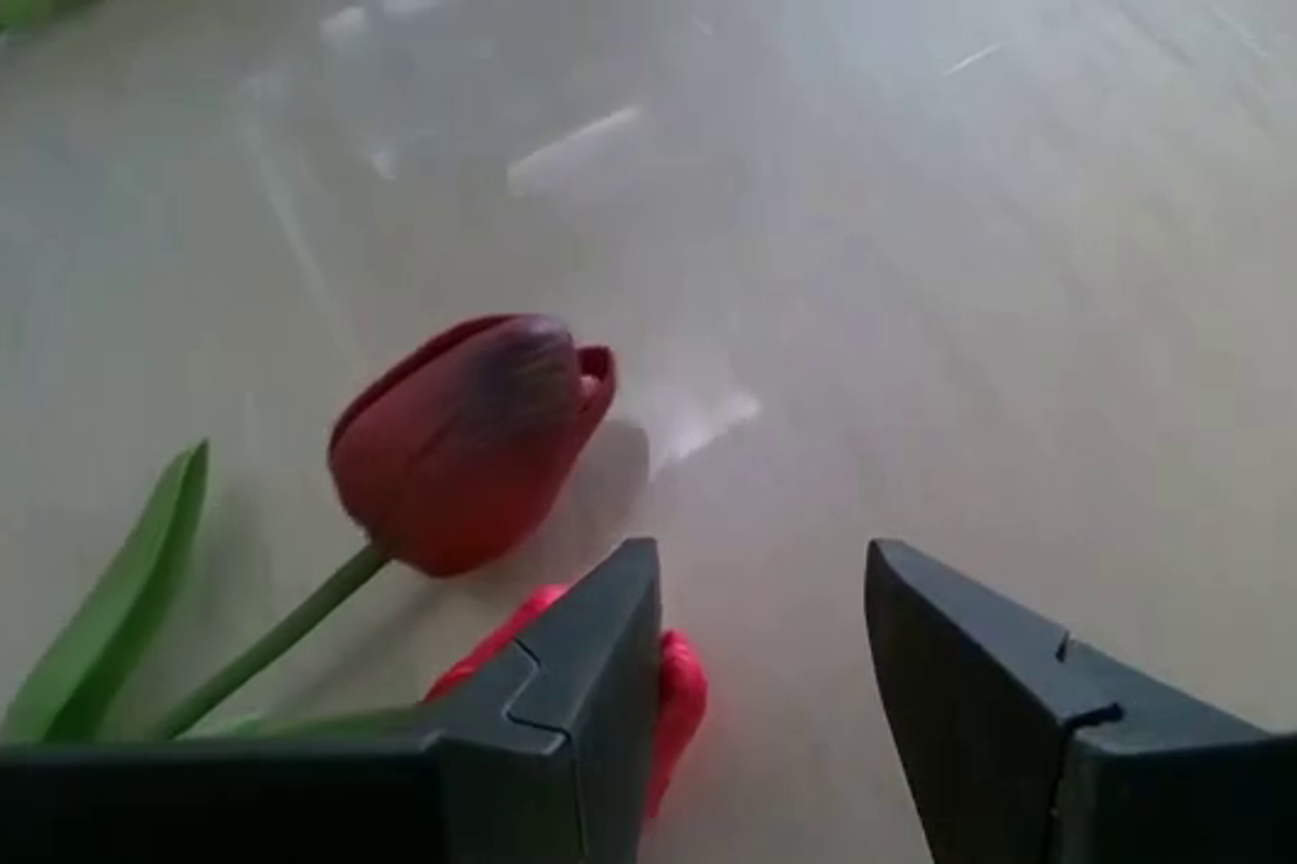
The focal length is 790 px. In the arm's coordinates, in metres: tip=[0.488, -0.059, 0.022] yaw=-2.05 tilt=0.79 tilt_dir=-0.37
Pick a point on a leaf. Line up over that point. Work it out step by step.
Leaf: at (81, 672)
Spot straight below the gripper: (782, 608)
Error right in the image ~ -0.109 m
Error up in the image ~ -0.012 m
Image right, in the arm's axes = (cos(yaw), sin(yaw)) = (cos(-2.05), sin(-2.05)) = (-0.461, -0.887)
Image up, in the arm's axes = (-sin(yaw), cos(yaw)) = (0.887, -0.461)
Move = error right * image right + error up * image up = -0.109 * (-0.461, -0.887) + (-0.012) * (0.887, -0.461) = (0.040, 0.102) m
Goal = tip + move = (0.488, -0.059) + (0.040, 0.102) = (0.528, 0.043) m
Length of the move = sqrt(0.040**2 + 0.102**2) = 0.110 m
Lined up already (within 0.02 m)? 0.110 >= 0.02, so no
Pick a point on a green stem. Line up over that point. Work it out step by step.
Green stem: at (205, 702)
Spot straight below the gripper: (782, 608)
Error right in the image ~ -0.092 m
Error up in the image ~ -0.015 m
Image right, in the arm's axes = (cos(yaw), sin(yaw)) = (cos(-2.05), sin(-2.05)) = (-0.461, -0.887)
Image up, in the arm's axes = (-sin(yaw), cos(yaw)) = (0.887, -0.461)
Move = error right * image right + error up * image up = -0.092 * (-0.461, -0.887) + (-0.015) * (0.887, -0.461) = (0.029, 0.089) m
Goal = tip + move = (0.488, -0.059) + (0.029, 0.089) = (0.517, 0.030) m
Length of the move = sqrt(0.029**2 + 0.089**2) = 0.094 m
Lined up already (within 0.02 m)? 0.094 >= 0.02, so no
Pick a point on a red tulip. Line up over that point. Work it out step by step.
Red tulip: at (458, 439)
Spot straight below the gripper: (782, 608)
Error right in the image ~ -0.044 m
Error up in the image ~ 0.017 m
Image right, in the arm's axes = (cos(yaw), sin(yaw)) = (cos(-2.05), sin(-2.05)) = (-0.461, -0.887)
Image up, in the arm's axes = (-sin(yaw), cos(yaw)) = (0.887, -0.461)
Move = error right * image right + error up * image up = -0.044 * (-0.461, -0.887) + 0.017 * (0.887, -0.461) = (0.035, 0.031) m
Goal = tip + move = (0.488, -0.059) + (0.035, 0.031) = (0.523, -0.028) m
Length of the move = sqrt(0.035**2 + 0.031**2) = 0.047 m
Lined up already (within 0.02 m)? 0.047 >= 0.02, so no
